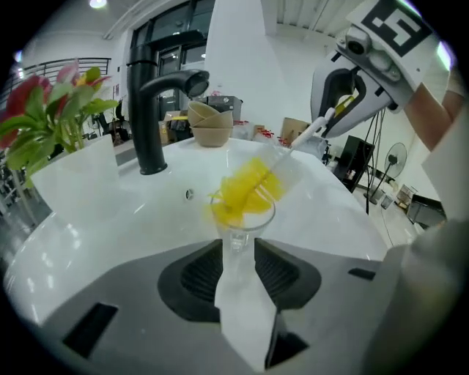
* **length of the bowl at (207, 137):** 8.5 centimetres
* **the black faucet z distance from camera:** 11.5 centimetres
